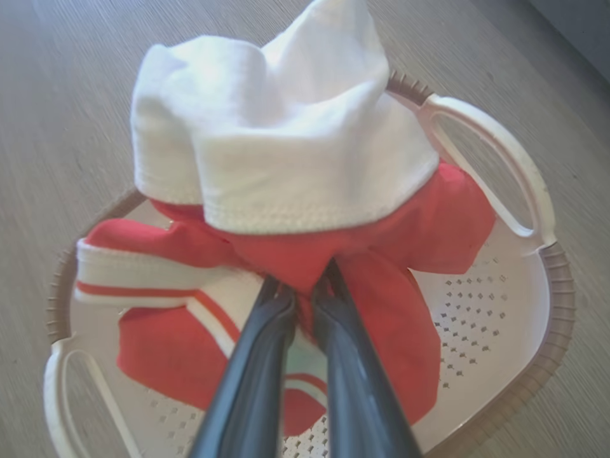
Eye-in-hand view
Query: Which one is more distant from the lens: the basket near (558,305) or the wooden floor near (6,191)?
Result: wooden floor
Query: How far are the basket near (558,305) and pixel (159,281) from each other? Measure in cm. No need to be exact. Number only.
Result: 20
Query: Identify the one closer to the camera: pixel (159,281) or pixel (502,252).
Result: pixel (159,281)
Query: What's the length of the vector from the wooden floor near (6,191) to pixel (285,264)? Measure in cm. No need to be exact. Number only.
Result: 51
